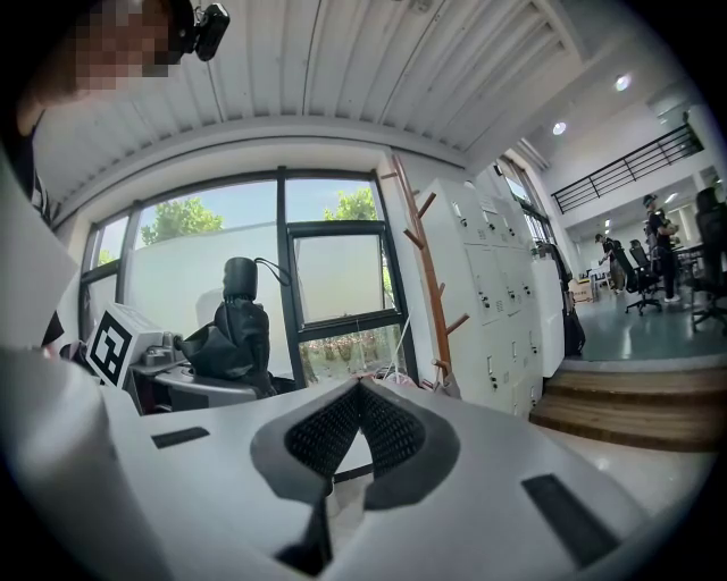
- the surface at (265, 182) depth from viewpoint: 1283 millimeters
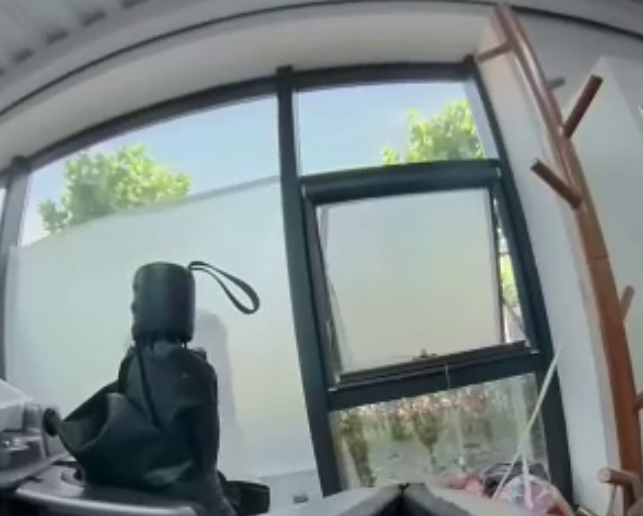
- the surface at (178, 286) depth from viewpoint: 206 millimeters
